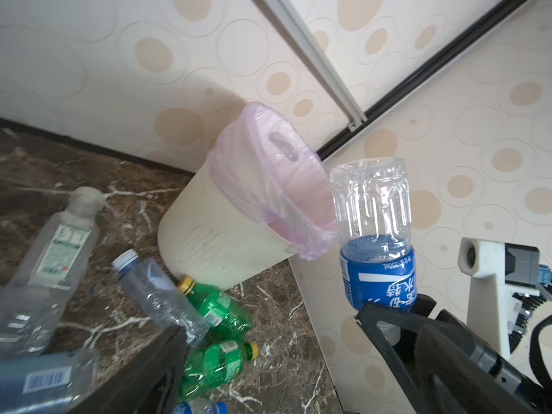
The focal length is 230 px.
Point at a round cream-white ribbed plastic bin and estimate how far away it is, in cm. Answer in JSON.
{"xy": [217, 247], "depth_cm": 39.1}
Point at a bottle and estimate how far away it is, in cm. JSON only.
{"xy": [146, 283], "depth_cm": 36.2}
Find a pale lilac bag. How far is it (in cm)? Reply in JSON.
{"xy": [270, 176], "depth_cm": 31.3}
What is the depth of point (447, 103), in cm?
65.9
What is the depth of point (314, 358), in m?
0.646
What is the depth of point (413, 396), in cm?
16.4
